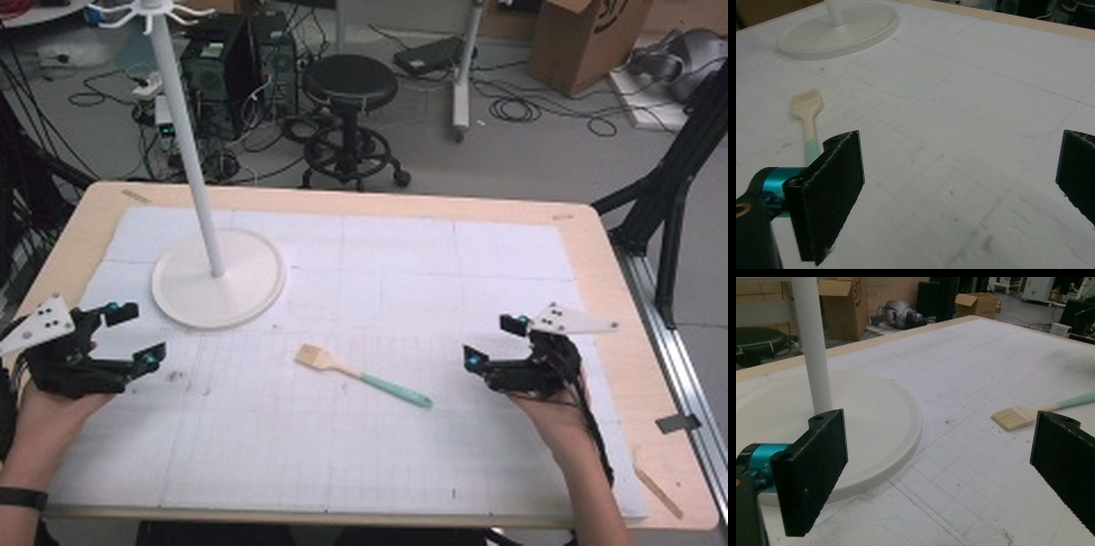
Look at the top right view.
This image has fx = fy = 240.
Operator: Which one is deeper in the image, the point at <747, 212> or the brush at <810, 125>?
Robot: The brush at <810, 125>, it's more distant.
Operator: Give me the direct distance from the point at <1045, 34> to the brush at <810, 125>.
Robot: Around 31.9 cm.
Operator: Which one's further back, the point at <902, 191> or the point at <1045, 34>?
Robot: I think the point at <1045, 34>.
Operator: Could you tell me how far apart the point at <1036, 104> and the point at <989, 114> really are?
Robot: The distance is about 4.7 cm.
